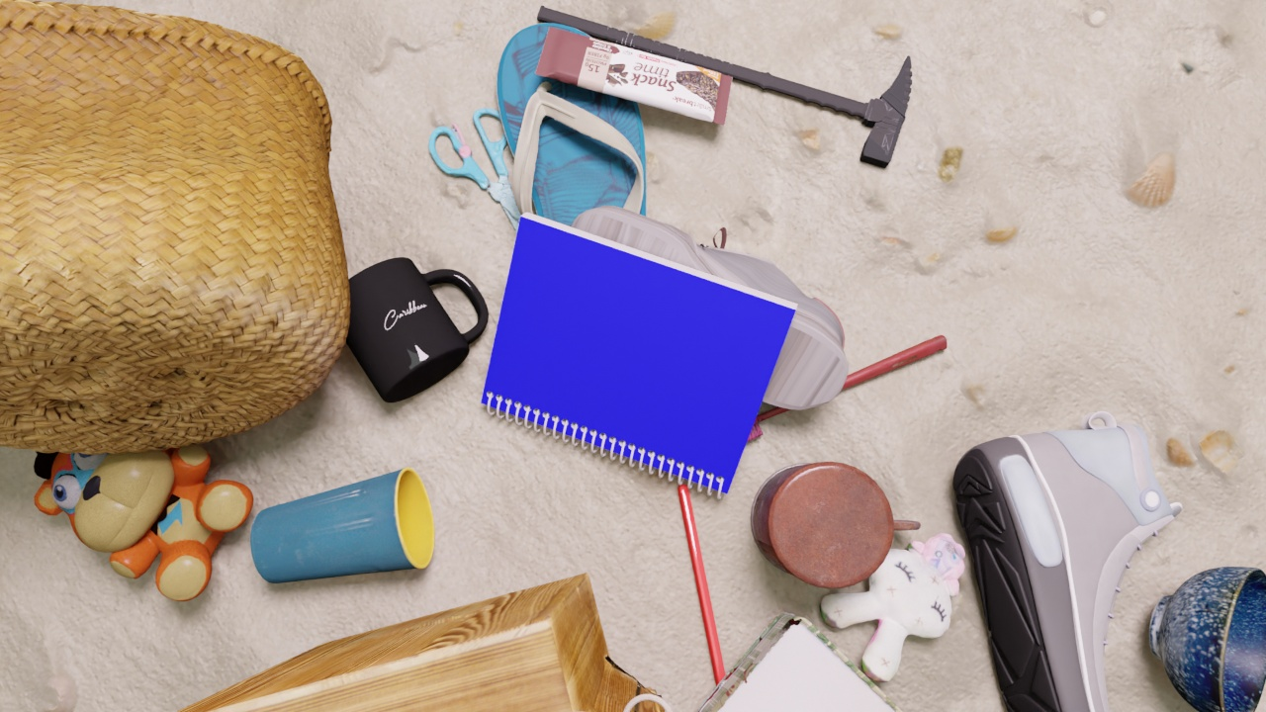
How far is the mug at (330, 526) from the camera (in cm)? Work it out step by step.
Edge pixels: (250, 536), (434, 517)
Physical size parallel to the image plane ≈ 14.3 cm
Apparent size = √((434 - 250)² + (536 - 517)²) = 185 px
Focal length ≈ 910 px
Depth = focal length × physical size / apparent size = 910 × 14.3 / 185 = 70.3 cm
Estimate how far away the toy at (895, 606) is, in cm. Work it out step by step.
Edge pixels: (833, 627), (953, 537)
Physical size parallel to the image plane ≈ 11.5 cm
Apparent size = √((953 - 833)² + (627 - 537)²) = 150 px
Depth = focal length × physical size / apparent size = 910 × 11.5 / 150 = 69.8 cm
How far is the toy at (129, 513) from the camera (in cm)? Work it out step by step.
Edge pixels: (53, 455), (214, 552)
Physical size parallel to the image plane ≈ 14.6 cm
Apparent size = √((214 - 53)² + (552 - 455)²) = 188 px
Depth = focal length × physical size / apparent size = 910 × 14.6 / 188 = 70.7 cm
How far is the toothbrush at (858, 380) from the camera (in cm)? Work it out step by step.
Edge pixels: (752, 429), (946, 338)
Physical size parallel to the image plane ≈ 17.2 cm
Apparent size = √((946 - 752)² + (429 - 338)²) = 214 px
Depth = focal length × physical size / apparent size = 910 × 17.2 / 214 = 73.1 cm
